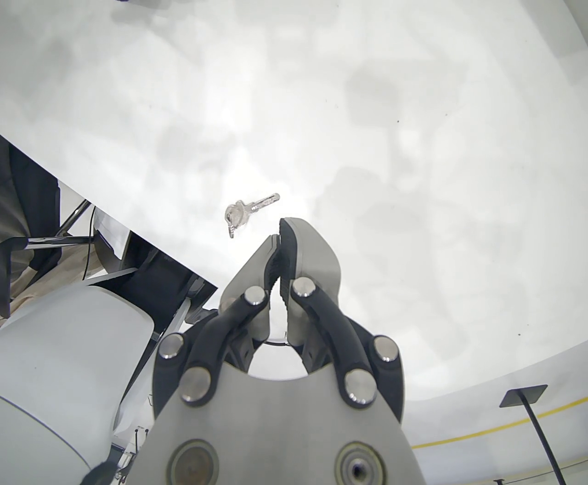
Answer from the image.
Calculate the distance from the spot at <310, 117> to the key @ <240, 212>.

Looks like 109 millimetres.

Calculate the distance from the spot at <315, 56> to the spot at <292, 137>.

Looks like 55 millimetres.

Calculate the distance from the spot at <209, 264> to the spot at <465, 458>.

Looks like 3816 millimetres.

